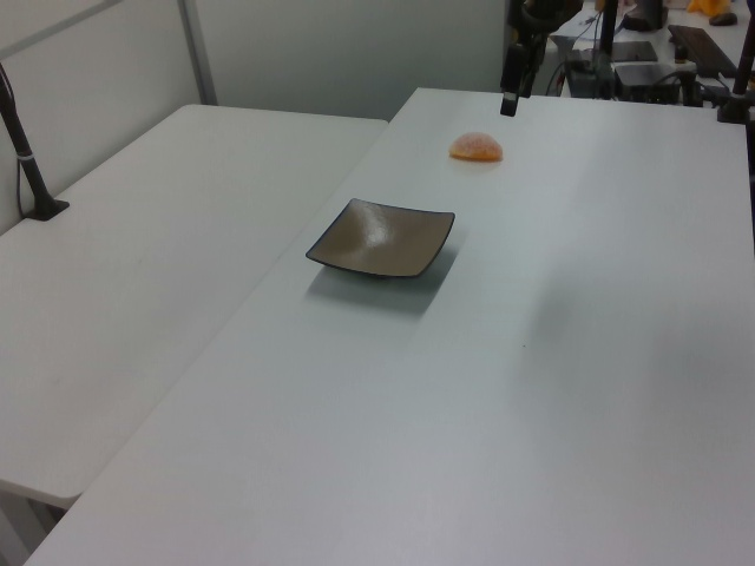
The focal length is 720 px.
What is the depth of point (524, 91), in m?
1.106
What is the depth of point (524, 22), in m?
0.979
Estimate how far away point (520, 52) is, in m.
0.969
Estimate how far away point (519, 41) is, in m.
0.993
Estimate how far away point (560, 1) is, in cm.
96.7
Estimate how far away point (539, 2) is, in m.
0.959
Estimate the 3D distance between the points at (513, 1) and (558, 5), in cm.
6.0
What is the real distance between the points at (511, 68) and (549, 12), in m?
0.088
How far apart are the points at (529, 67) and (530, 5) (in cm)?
8.2
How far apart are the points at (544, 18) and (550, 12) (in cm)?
1.0
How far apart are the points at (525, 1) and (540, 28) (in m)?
0.042
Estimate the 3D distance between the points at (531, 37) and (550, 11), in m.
0.040
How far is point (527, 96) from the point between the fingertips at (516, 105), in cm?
4.4
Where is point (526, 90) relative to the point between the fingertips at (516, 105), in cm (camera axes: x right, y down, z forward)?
2.1, -3.0, 2.7
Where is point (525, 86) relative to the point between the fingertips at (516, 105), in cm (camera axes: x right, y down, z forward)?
1.9, -3.5, 2.5
